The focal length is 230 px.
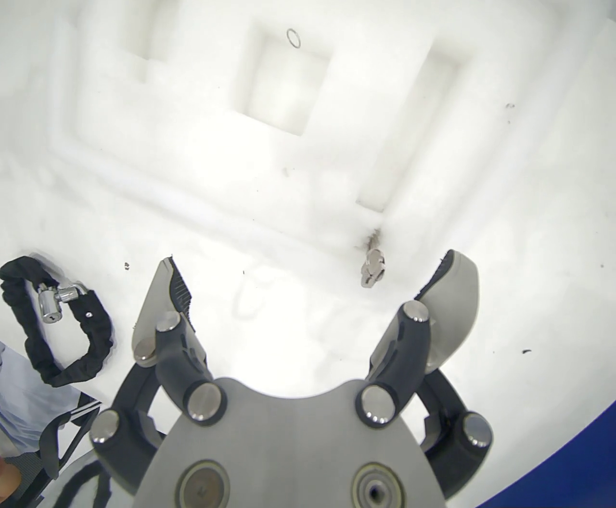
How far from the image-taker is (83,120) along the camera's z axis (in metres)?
0.150

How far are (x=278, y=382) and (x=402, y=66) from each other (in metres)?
0.290

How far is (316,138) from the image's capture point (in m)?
0.133

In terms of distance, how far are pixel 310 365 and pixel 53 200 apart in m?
0.319

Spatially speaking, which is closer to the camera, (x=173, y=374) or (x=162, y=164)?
(x=173, y=374)

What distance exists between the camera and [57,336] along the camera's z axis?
307mm

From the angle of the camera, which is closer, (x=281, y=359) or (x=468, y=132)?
(x=468, y=132)

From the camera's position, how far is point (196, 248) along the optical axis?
21.1 cm

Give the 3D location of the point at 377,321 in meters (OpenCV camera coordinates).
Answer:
(0.067, 0.069, 0.201)

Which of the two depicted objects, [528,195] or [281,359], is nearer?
[528,195]

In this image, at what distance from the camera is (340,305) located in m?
0.203

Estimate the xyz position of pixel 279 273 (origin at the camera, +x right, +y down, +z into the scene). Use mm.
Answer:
(-19, 27, 204)

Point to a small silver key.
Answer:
(371, 267)

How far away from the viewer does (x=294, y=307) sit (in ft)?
0.697

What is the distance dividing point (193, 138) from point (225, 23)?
0.217 feet

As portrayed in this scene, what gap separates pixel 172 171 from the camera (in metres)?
0.149

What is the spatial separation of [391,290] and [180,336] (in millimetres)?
161

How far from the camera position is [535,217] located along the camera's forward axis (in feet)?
0.491

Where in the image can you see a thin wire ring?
(293,36)
